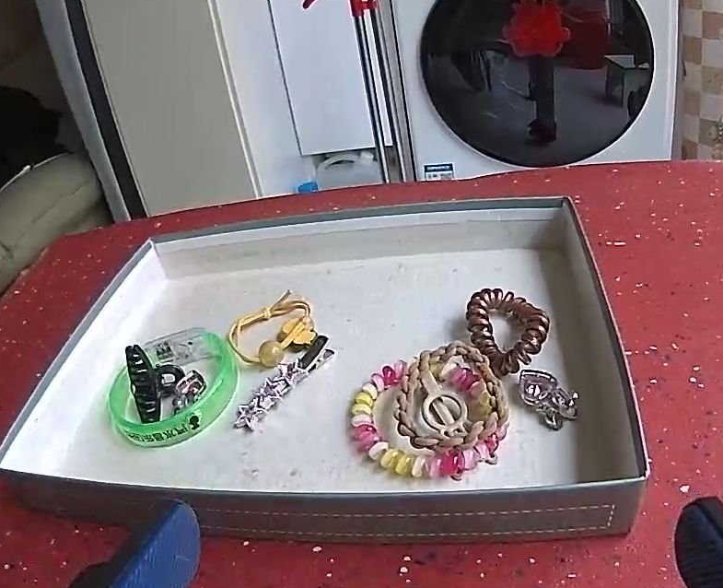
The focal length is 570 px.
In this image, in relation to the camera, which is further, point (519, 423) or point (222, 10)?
point (222, 10)

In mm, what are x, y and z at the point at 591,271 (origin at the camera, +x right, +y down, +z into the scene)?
(113, -12, 264)

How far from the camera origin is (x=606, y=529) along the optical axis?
179 mm

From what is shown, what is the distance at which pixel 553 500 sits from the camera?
0.171 m

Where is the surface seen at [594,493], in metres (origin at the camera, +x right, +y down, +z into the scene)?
(0.076, 0.065, 0.166)

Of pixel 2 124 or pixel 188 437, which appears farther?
pixel 2 124

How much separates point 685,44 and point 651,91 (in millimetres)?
154

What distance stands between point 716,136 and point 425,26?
0.722 meters

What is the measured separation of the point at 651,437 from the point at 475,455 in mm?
79

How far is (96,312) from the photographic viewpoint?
0.334 m

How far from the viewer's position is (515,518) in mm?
180

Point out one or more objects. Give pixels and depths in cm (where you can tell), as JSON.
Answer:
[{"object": "yellow hair tie", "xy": [267, 336]}, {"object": "pink-yellow beaded bracelet", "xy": [393, 457]}, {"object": "brown spiral tie", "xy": [509, 323]}, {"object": "silver star clip", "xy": [276, 396], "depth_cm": 27.4}, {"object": "washing machine", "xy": [523, 37], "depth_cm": 105.3}, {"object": "green bangle", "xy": [175, 429]}]

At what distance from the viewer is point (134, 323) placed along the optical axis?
36.5cm

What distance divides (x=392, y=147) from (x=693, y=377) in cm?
109.5

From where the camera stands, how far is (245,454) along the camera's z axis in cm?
25.2

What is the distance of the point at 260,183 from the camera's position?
3.503ft

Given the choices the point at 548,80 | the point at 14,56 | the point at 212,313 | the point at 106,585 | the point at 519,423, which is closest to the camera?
the point at 106,585

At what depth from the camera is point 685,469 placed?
0.197m
